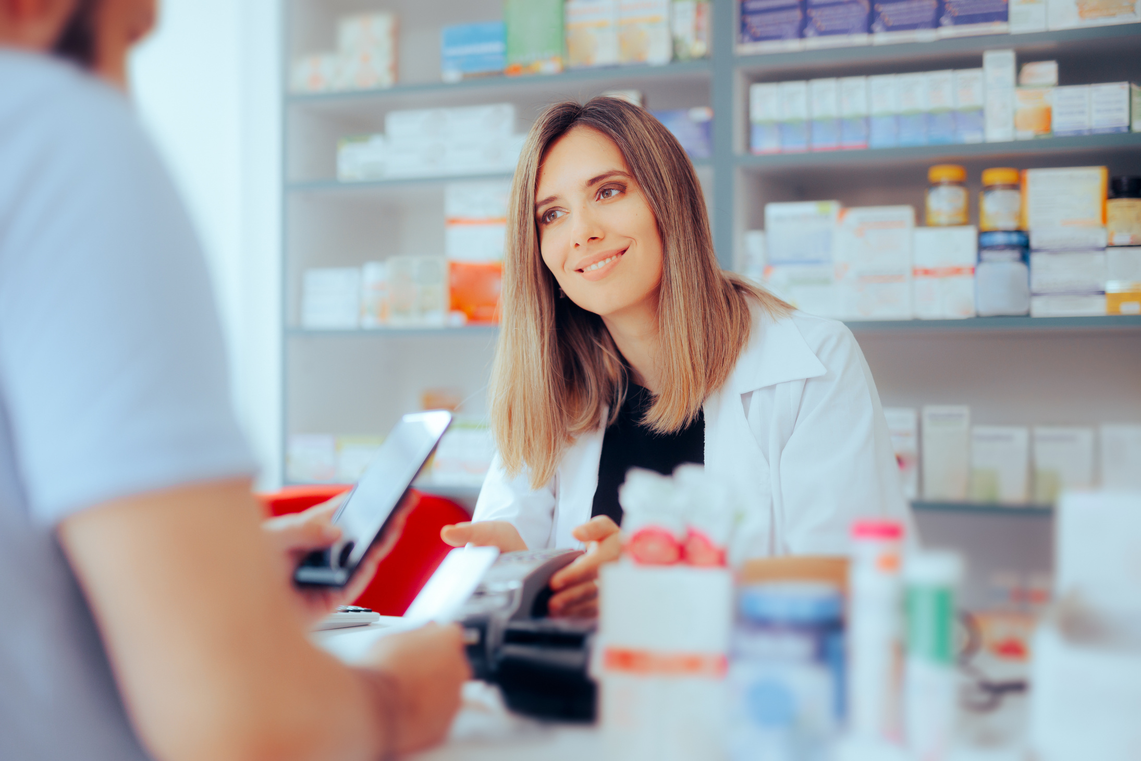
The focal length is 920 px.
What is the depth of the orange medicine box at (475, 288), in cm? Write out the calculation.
Opposite edges: (475, 262), (475, 323)
Actual size ~ 17.7 cm
Size in pixels = 323 - 262 = 61 px
Depth = focal length * actual size / size in pixels = 920 * 17.7 / 61 = 267.0 cm
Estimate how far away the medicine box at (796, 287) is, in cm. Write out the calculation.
Opposite edges: (766, 287), (836, 287)
Actual size ~ 17.7 cm
Size in pixels = 836 - 766 = 70 px
Depth = focal length * actual size / size in pixels = 920 * 17.7 / 70 = 232.6 cm
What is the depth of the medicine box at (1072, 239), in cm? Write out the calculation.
Opposite edges: (1029, 239), (1107, 237)
Actual size ~ 17.9 cm
Size in pixels = sqrt((1107 - 1029)**2 + (239 - 237)**2) = 78 px
Depth = focal length * actual size / size in pixels = 920 * 17.9 / 78 = 211.1 cm
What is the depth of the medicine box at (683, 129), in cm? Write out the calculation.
Opposite edges: (651, 113), (713, 113)
Actual size ~ 16.2 cm
Size in pixels = 713 - 651 = 62 px
Depth = focal length * actual size / size in pixels = 920 * 16.2 / 62 = 240.4 cm
